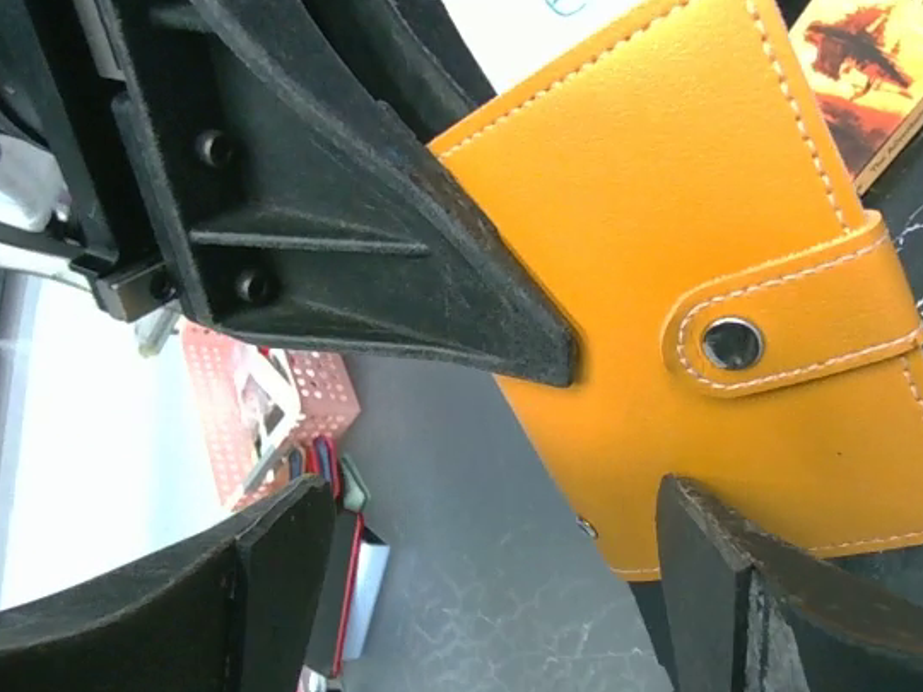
Figure out whether the small orange leather card holder at pixel [652, 173] lies left or right of the hand.
a. right b. left
Answer:
a.
How far is it, along the gripper's heading, from the fingertips to the small orange leather card holder at pixel [652, 173] (millimetres)?
Answer:
19 mm
